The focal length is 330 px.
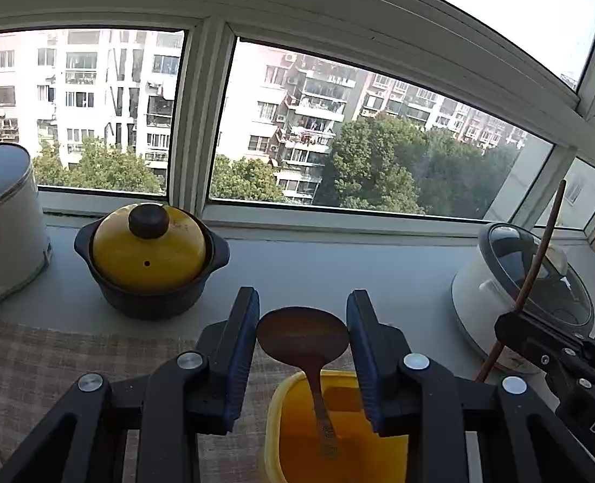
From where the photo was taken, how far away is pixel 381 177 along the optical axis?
2.080 ft

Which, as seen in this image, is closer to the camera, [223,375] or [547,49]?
[223,375]

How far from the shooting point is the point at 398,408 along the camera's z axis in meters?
0.07

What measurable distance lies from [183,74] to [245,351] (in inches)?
16.43

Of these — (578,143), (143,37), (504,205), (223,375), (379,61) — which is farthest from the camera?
(504,205)

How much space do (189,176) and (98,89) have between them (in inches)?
7.94

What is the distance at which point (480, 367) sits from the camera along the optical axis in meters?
0.46

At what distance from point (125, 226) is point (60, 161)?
237 mm

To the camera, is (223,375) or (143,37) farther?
(143,37)

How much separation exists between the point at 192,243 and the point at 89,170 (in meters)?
0.26

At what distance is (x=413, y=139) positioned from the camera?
58.6 cm

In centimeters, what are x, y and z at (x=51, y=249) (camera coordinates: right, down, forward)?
(-37.1, 2.0, 40.4)

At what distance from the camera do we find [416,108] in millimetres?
540

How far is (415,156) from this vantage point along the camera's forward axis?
2.021 ft

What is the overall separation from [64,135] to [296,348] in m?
0.52

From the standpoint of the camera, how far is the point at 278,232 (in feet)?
1.98

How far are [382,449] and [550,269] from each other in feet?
1.27

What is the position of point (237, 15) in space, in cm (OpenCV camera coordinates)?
(-7.4, -26.7, 32.8)

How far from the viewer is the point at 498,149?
65.6 cm

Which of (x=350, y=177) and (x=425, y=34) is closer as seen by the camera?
(x=425, y=34)

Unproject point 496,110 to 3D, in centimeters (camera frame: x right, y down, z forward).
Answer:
(39.0, -24.8, 53.2)

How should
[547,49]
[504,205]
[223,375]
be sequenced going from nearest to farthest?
1. [223,375]
2. [547,49]
3. [504,205]

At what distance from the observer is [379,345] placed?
89 mm
